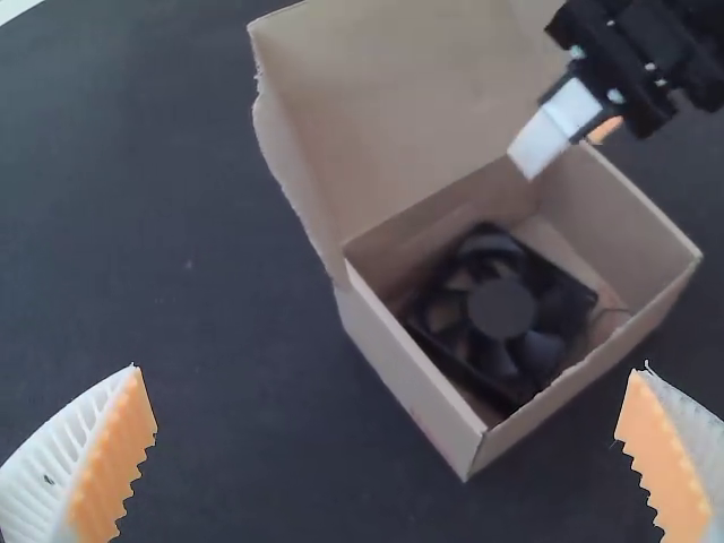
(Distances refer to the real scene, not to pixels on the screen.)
Point [46, 284] lies at a distance from point [506, 328] of about 0.344 meters.
The distance from point [544, 82] to point [119, 476] is 0.334 meters.
The direct distance between point [482, 356] and point [406, 454] works out to 0.073 meters.
The depth of point [544, 82] is 0.358 meters.
The distance from the camera to point [46, 284] minus the distance to point [119, 476] comes out to 0.317 meters.
In this image, the depth of point [406, 454] is roughly 0.359 meters.
The distance between the lens and point [506, 328] is 0.343 meters.
